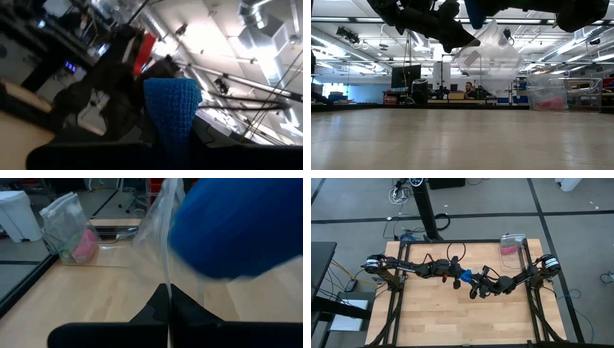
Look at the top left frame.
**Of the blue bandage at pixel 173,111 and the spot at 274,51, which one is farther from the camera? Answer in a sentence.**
Given the spot at 274,51 and the blue bandage at pixel 173,111, the farther one from the lens is the spot at 274,51.

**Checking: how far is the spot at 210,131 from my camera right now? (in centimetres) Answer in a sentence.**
The spot at 210,131 lies at roughly 6.9 cm from the camera.

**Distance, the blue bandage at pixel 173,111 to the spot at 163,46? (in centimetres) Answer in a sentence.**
The actual distance between the blue bandage at pixel 173,111 and the spot at 163,46 is close to 502.3 cm.

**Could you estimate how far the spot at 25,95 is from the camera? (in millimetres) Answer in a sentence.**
From the viewpoint of this photo, the spot at 25,95 is 541 mm away.

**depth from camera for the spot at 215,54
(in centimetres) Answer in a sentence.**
Measured from the camera, the spot at 215,54 is 429.0 cm away.

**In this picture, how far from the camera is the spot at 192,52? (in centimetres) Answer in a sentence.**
The distance between the lens and the spot at 192,52 is 500.2 cm.

